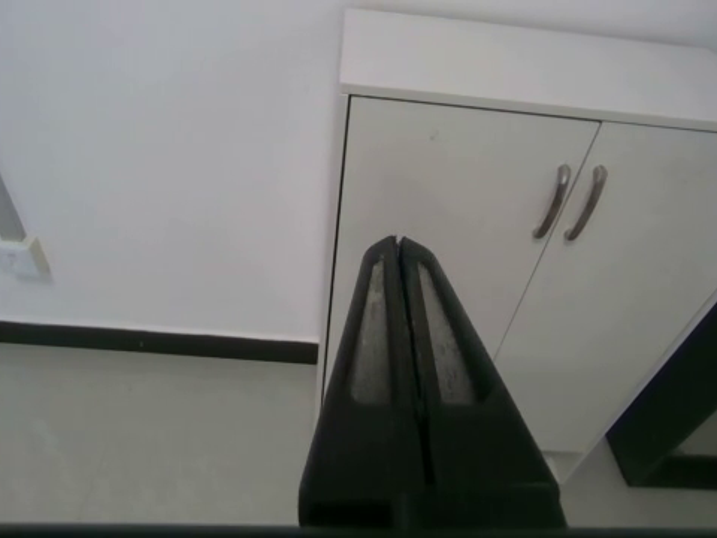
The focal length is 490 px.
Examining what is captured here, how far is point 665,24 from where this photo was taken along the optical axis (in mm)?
652

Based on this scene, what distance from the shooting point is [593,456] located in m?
0.989

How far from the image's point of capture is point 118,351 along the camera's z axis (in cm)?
104.3

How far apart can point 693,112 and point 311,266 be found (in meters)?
0.620

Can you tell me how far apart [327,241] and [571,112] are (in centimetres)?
26.0

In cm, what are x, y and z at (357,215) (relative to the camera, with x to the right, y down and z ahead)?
(-0.1, -5.4, 49.7)

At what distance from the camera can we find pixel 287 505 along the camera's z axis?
855mm

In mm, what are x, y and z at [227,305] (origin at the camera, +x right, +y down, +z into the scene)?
(-263, 73, 979)

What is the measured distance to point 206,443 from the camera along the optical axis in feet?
3.040

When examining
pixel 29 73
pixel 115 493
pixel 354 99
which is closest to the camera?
pixel 354 99

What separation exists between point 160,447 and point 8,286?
0.436 meters

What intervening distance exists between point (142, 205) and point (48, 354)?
45.6 centimetres

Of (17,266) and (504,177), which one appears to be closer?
(504,177)

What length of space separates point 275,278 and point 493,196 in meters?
0.533

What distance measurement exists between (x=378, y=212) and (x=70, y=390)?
2.699 feet

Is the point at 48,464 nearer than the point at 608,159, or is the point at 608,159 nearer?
the point at 608,159

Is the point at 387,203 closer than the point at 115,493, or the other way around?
the point at 387,203

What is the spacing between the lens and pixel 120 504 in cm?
83.4

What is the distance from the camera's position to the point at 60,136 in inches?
29.30

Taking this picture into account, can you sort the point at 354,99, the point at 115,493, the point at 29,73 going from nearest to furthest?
the point at 354,99
the point at 29,73
the point at 115,493

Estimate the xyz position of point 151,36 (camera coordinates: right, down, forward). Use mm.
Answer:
(-278, -312, 654)

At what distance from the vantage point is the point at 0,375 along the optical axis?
0.983 metres

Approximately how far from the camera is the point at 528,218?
1.702 ft
